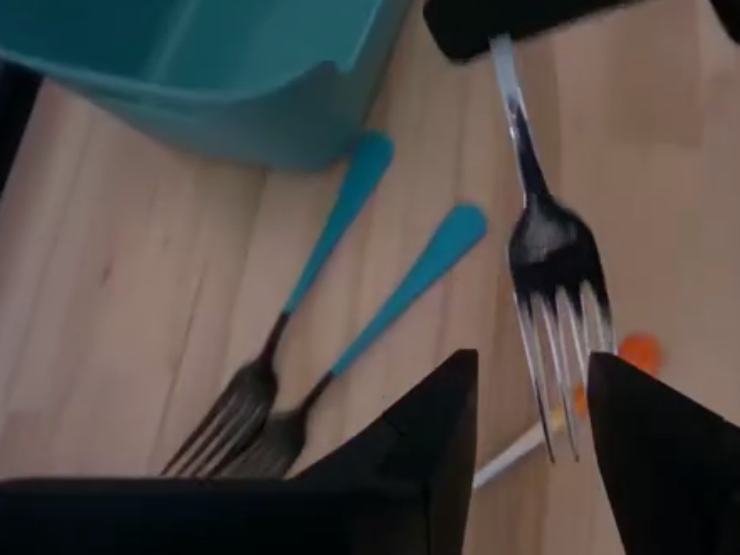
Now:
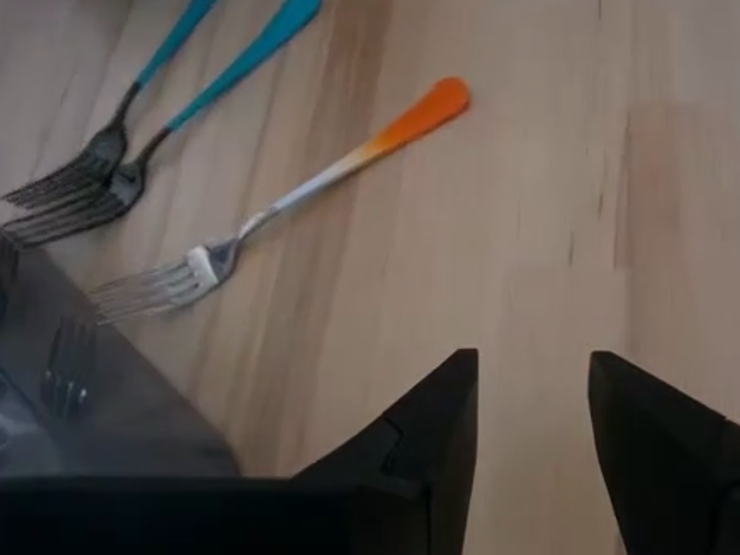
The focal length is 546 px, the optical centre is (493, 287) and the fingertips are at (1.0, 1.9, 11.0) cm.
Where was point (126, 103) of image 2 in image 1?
[275, 338]
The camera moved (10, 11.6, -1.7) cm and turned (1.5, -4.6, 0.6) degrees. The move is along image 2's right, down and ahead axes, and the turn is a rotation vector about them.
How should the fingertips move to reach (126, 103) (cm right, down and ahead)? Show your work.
Same point in image 1: (275, 338)
Lens distortion: small
With the camera's turn undone = (275, 338) rotated by (-1.5, 4.6, -0.6) degrees = (324, 353)
Parallax in y = 353 - 103 = 250 px
Pixels from centre = 353 - 287 = 66 px
Depth = (focal length * move down - pixels from centre * move ahead) / parallax = (546 * 11.6 - 66 * (-1.7)) / 250 = (6333.6 - (-112.2)) / 250 = 6445.8 / 250 = 25.8 cm
Right of the camera ~ -17.6 cm
Down from the camera ~ -8.9 cm
Offset = (right, down, depth) - fingertips = (-17.6, -8.9, 25.8) - (1.0, 1.9, 11.0) = (-18.6, -10.8, 14.8) cm
Is that point where the fingertips would close? no
